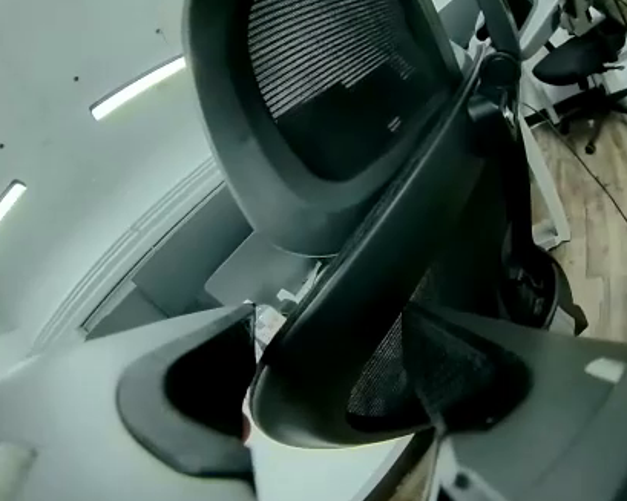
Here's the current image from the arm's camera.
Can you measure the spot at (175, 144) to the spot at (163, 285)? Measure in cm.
Around 249.8 centimeters, point to point.
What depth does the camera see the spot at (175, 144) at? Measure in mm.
Roughly 2488 millimeters.
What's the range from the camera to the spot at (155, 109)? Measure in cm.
That's 219.9 centimeters.
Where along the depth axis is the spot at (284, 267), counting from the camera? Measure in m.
Its depth is about 0.733 meters.
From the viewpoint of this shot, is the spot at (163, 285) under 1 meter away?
Yes
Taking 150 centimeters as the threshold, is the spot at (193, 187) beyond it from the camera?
Yes
